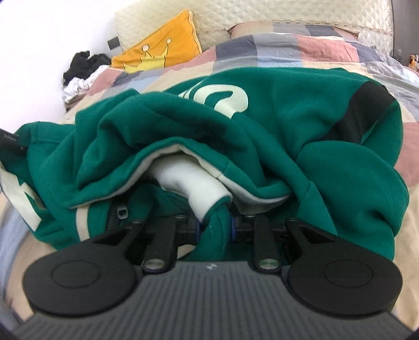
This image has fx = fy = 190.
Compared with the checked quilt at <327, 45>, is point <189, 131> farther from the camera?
No
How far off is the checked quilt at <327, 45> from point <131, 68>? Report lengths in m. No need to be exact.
Best guess: 0.98 meters.
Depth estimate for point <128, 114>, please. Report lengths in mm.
Point <128, 114> sits about 100 millimeters away.
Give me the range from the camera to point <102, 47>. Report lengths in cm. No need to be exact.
About 123 centimeters from the camera.
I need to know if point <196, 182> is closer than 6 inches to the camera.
Yes
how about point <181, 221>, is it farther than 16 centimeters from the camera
No
